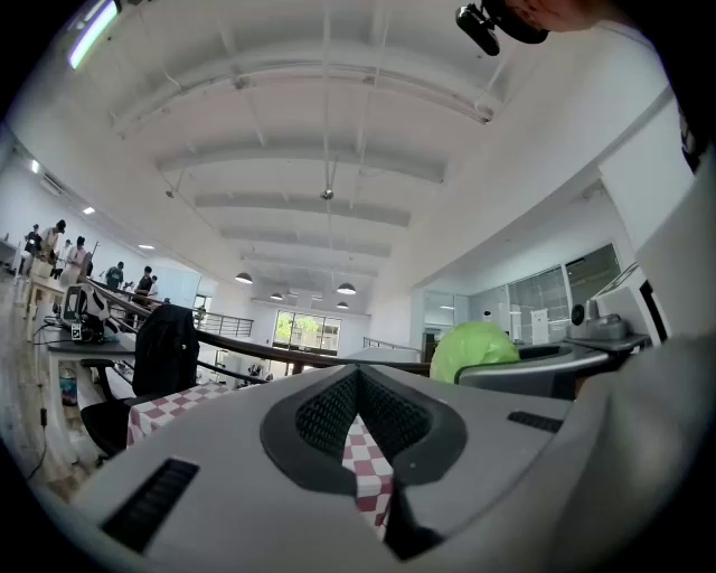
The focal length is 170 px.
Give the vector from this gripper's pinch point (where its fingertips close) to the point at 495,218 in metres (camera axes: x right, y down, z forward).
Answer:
(1.317, -0.680, 1.193)

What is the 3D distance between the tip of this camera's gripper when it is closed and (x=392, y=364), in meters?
1.070

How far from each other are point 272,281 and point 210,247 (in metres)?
2.908

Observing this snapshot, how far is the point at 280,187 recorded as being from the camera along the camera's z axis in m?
3.078

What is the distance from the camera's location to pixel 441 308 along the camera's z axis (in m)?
4.056

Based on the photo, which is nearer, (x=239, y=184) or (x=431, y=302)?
(x=239, y=184)

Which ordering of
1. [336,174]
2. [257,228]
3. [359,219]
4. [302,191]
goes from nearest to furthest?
[336,174] → [302,191] → [359,219] → [257,228]

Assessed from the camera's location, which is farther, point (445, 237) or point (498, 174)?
point (445, 237)

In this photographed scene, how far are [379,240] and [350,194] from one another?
164.1 centimetres

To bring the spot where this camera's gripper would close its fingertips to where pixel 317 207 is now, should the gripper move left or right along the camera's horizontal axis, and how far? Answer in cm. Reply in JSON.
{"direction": "left", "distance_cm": 90.4}

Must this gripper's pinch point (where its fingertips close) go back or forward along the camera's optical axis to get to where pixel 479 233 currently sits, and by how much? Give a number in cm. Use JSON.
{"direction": "forward", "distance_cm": 143.1}

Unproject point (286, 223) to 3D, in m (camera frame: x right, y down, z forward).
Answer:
(-1.874, -1.623, 4.194)

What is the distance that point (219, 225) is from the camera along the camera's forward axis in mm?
4177

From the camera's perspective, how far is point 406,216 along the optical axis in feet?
11.868

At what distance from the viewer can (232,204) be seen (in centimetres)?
334.0

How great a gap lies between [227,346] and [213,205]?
435.3cm

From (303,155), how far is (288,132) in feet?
1.382

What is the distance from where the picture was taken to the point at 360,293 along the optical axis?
262.18 inches

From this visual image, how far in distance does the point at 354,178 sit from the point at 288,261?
391.3 centimetres

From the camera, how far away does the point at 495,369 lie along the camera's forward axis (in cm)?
8.3

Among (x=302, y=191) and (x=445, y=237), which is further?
(x=302, y=191)

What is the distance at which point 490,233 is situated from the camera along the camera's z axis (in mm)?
1374

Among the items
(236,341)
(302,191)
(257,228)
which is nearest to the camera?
(236,341)

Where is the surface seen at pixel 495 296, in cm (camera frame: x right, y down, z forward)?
(310.7, 27.4, 319.4)

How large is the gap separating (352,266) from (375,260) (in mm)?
955

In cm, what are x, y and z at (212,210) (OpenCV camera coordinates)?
(-387.6, -195.3, 349.3)

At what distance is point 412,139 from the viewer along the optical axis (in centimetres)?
190.1
